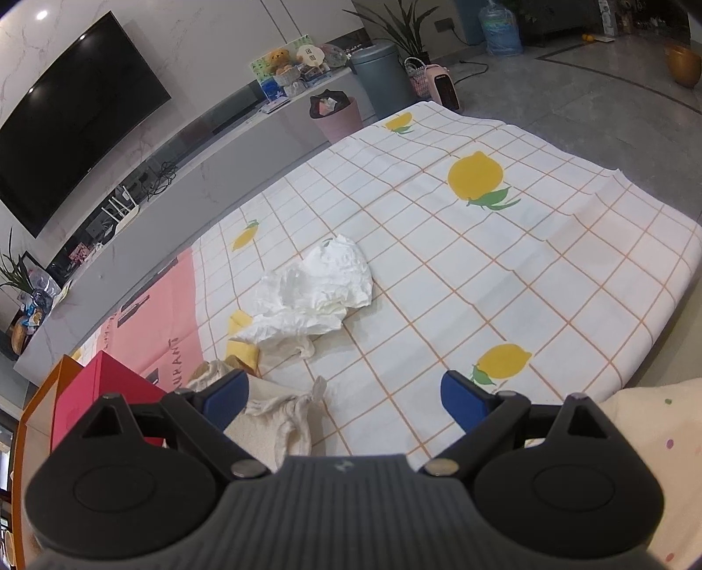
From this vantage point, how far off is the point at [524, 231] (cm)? 27.7
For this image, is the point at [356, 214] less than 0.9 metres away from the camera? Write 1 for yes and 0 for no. 1
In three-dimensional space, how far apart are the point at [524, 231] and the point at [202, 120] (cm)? 182.9
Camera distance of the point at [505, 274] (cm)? 25.9
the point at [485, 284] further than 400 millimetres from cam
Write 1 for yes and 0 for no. 0
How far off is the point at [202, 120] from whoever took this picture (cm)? 152.1
